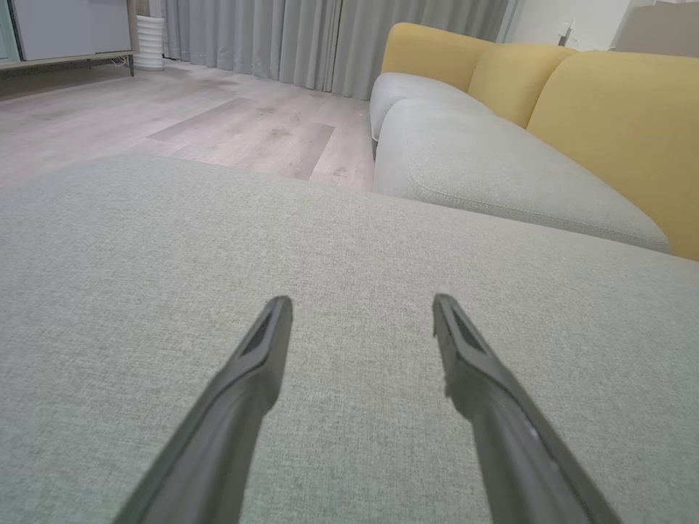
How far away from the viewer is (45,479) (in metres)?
0.139

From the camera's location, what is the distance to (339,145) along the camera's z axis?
6.482 ft

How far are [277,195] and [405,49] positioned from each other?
2.658 m

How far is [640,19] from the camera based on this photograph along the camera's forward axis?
54.46 inches

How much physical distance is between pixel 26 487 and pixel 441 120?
3.635 feet

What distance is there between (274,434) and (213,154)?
5.037 feet

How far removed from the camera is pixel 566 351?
0.239 m

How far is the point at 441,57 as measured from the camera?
252.6cm

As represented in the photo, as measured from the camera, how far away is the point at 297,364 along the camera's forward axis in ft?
0.657

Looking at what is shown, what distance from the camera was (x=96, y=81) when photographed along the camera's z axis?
88.27 inches

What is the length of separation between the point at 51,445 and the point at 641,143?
118.2 cm

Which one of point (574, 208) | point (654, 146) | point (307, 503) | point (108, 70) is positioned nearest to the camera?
point (307, 503)

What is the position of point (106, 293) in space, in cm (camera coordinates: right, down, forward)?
(-15.2, 2.0, 22.4)

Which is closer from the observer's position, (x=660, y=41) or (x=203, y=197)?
(x=203, y=197)

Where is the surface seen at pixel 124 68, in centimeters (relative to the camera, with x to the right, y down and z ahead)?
(-168.0, -144.9, 270.6)

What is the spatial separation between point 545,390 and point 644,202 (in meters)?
0.867

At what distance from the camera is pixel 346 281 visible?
26.7 cm

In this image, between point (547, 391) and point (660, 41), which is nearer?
point (547, 391)

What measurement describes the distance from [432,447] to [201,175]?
37.6cm

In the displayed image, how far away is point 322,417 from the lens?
178 mm

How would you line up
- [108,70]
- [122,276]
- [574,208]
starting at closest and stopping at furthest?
[122,276]
[574,208]
[108,70]

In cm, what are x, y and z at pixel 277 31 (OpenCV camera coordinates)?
(-65.1, -207.9, 327.0)

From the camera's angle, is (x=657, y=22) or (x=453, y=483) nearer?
(x=453, y=483)
